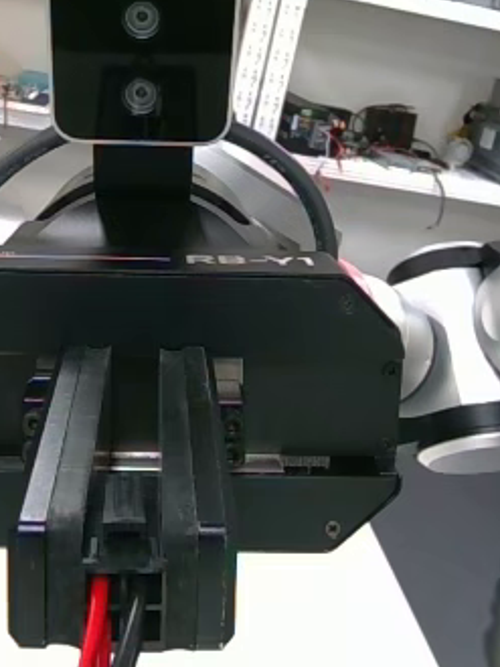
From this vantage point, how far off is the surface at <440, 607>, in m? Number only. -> 2.01
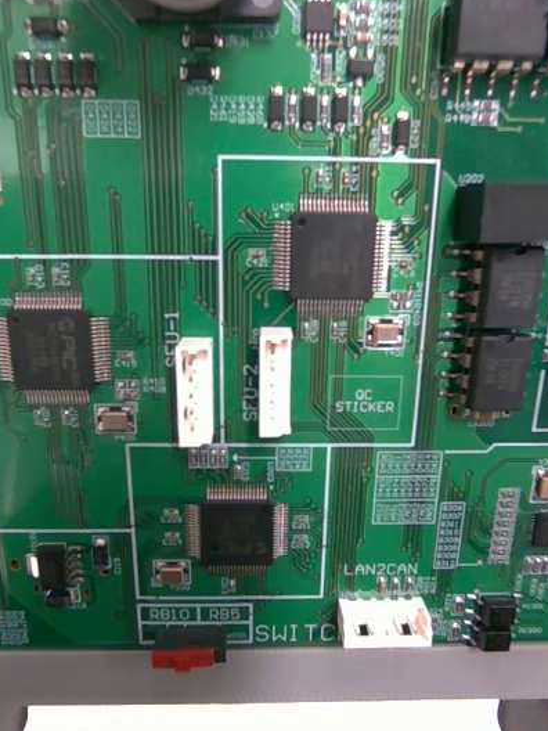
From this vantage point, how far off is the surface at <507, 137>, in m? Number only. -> 0.06
